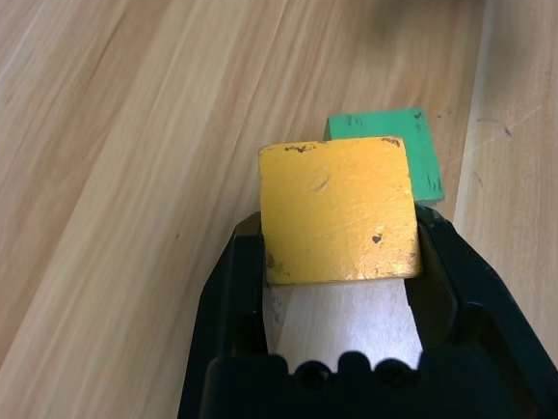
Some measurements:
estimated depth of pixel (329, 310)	21.2cm
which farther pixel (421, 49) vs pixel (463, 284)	pixel (421, 49)
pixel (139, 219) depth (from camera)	22.6cm
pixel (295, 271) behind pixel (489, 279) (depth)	2.1cm
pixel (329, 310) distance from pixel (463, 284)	13.5cm
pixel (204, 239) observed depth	22.3cm
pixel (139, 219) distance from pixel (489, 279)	19.2cm
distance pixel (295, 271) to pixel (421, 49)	22.2cm
